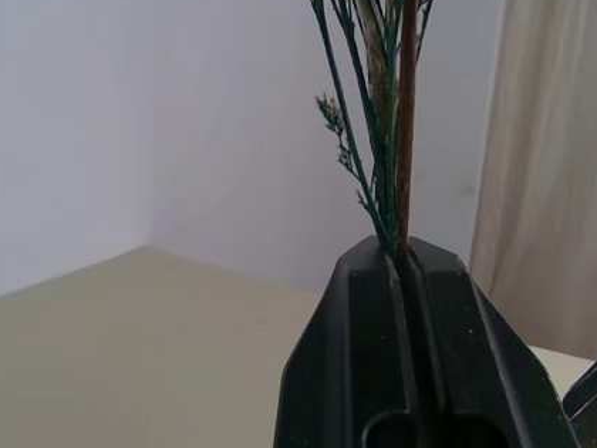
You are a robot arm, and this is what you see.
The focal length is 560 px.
**Question:** What distance is the point at (95, 259) from the camera at? Report lengths in centimetres. Number only.
**Answer:** 76

**Question:** How far from the point at (371, 66) is the point at (429, 272)? Report lengths in centimetres. Number only.
**Answer:** 4

**Question:** From this vantage point, how far off is the point at (523, 188)? Report lengths in centimetres. Number only.
**Answer:** 120

**Question:** Distance of the point at (543, 390) relative to the point at (523, 188)? Report lengths in centimetres. Number only.
**Answer:** 124

**Question:** How far back from the lens is the point at (512, 371)? Report lengths in centimetres. Number only.
**Answer:** 6

**Question:** closest to cam between the point at (569, 161) and the point at (429, 272)?
**Answer:** point at (429, 272)

